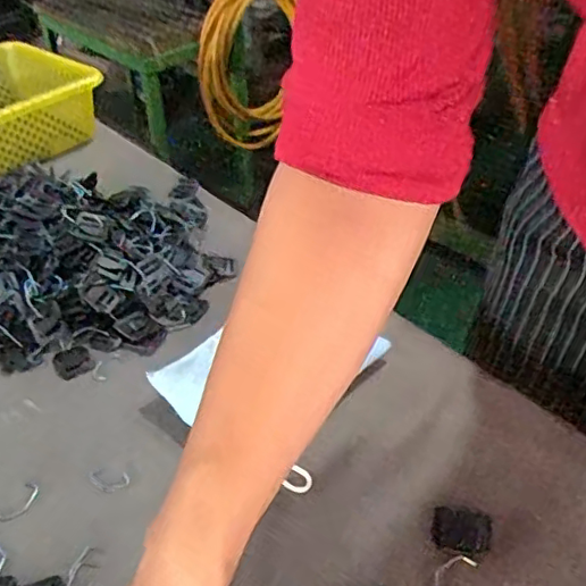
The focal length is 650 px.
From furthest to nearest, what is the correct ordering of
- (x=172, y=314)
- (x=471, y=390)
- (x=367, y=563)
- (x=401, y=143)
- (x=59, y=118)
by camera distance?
(x=59, y=118) > (x=172, y=314) > (x=471, y=390) > (x=367, y=563) > (x=401, y=143)

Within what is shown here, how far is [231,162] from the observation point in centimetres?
177.3

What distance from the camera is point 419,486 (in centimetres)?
44.3

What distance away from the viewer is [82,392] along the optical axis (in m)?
0.512

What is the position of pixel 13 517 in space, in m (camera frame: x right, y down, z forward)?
(-0.193, 0.155, 0.420)

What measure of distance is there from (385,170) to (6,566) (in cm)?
33.3

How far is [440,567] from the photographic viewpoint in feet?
1.297

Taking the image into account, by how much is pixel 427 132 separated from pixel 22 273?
1.332 ft

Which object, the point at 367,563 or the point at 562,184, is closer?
the point at 367,563

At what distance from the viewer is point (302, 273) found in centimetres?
30.6

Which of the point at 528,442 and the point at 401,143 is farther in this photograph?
the point at 528,442

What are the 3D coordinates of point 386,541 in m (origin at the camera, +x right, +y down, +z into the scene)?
(0.059, 0.157, 0.408)

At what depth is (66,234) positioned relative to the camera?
589 mm

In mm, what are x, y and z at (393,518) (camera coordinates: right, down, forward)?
(65, 147, 421)

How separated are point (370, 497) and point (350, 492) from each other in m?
0.014

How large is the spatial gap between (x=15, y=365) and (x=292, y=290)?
13.09 inches

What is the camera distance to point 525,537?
0.417 meters

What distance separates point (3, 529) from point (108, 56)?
2.306m

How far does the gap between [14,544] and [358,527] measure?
0.749 ft

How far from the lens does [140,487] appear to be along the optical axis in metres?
0.436

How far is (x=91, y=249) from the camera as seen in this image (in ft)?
1.920

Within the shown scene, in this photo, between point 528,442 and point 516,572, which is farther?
point 528,442

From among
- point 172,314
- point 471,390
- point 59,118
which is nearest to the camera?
point 471,390
